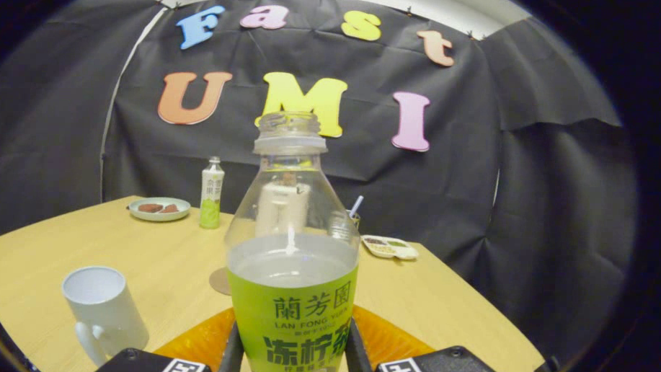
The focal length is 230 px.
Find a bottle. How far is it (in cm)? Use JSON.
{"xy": [291, 238], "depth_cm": 9.1}
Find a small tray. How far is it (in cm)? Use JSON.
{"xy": [387, 247], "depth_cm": 58.7}
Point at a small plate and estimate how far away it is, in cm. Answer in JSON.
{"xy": [156, 217], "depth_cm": 60.1}
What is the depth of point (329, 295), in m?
0.091
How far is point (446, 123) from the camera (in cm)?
69.7
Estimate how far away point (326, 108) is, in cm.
77.4
